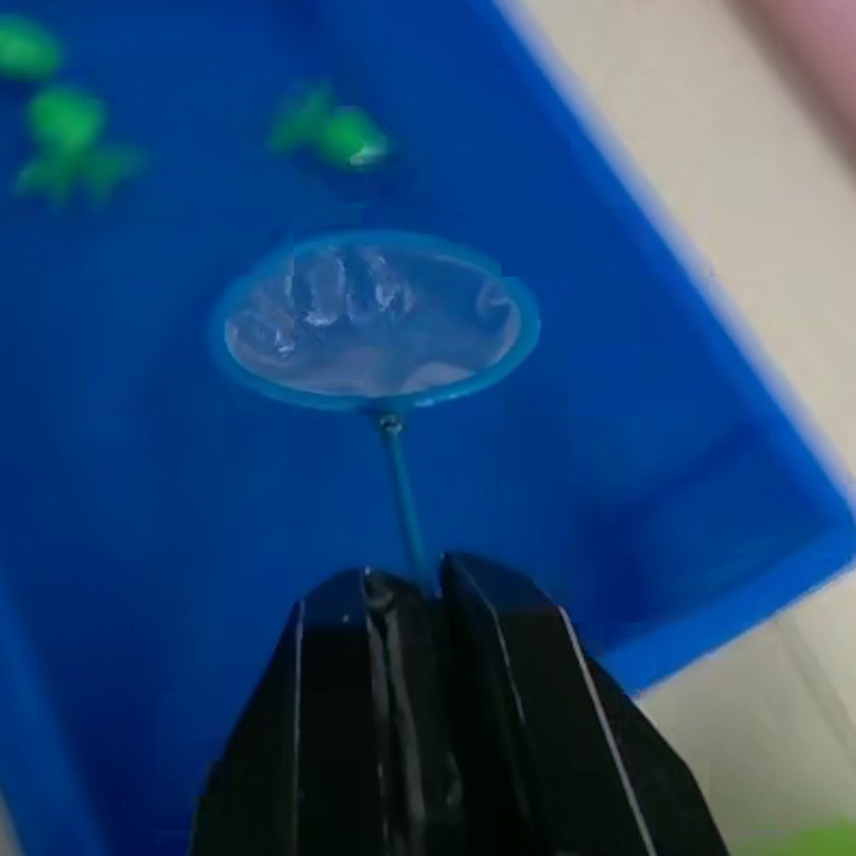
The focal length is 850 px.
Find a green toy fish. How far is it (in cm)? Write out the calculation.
Pixel: (68, 117)
Edge pixels: (33, 139), (142, 156)
Size in pixels = sqrt((142 - 33)^2 + (156 - 139)^2) = 110 px
Physical size: about 2.8 cm
Depth = focal length * physical size / size in pixels = 850 * 2.8 / 110 = 21.6 cm
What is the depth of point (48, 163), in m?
0.22
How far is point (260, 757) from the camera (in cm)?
6.4
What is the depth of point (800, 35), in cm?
40.1
